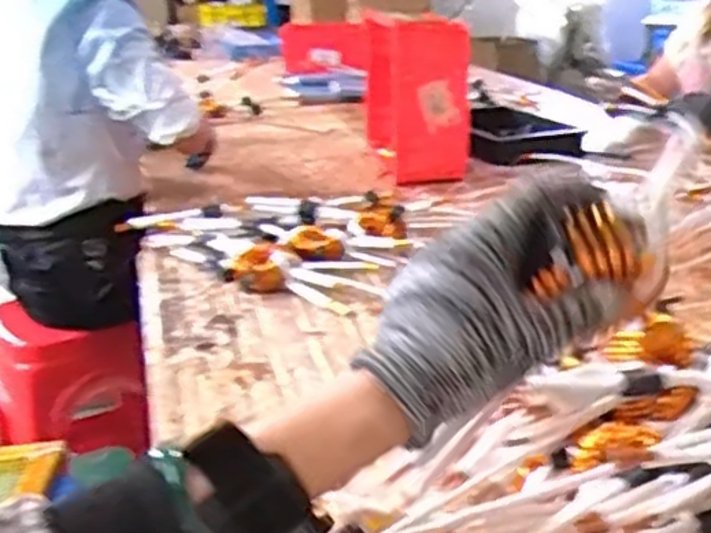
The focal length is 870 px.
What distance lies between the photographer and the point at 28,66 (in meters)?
1.72

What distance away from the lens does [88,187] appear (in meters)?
1.51

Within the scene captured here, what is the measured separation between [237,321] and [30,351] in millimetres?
677

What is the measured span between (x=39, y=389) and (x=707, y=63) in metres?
1.56

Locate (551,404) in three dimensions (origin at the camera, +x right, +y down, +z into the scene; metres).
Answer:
(0.125, 0.089, 0.540)

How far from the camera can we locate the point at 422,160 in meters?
1.65

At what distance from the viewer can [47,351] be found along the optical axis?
1.59 m

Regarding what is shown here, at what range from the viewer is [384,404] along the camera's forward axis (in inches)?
14.09

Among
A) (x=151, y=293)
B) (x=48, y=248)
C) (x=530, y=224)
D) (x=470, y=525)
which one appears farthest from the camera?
(x=48, y=248)

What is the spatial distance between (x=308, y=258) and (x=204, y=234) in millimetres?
216

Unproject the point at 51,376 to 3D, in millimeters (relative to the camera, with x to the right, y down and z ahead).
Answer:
(-504, 189, 1604)

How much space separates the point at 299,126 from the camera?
216.3 centimetres

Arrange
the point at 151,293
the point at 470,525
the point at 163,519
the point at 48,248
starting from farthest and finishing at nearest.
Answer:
the point at 48,248 > the point at 151,293 > the point at 470,525 > the point at 163,519

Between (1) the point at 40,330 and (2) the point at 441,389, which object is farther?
(1) the point at 40,330

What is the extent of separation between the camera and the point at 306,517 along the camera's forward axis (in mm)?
369

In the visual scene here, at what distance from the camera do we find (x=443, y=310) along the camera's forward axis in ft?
1.20

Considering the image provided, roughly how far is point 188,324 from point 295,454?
742mm

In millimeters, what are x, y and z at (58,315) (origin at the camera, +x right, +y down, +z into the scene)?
(-503, 88, 1640)

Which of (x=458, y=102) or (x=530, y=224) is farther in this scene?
(x=458, y=102)

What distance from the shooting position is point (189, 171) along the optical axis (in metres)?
1.73

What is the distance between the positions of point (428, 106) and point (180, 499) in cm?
132.4

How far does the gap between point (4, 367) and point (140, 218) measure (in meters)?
0.46

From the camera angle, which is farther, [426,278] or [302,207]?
[302,207]
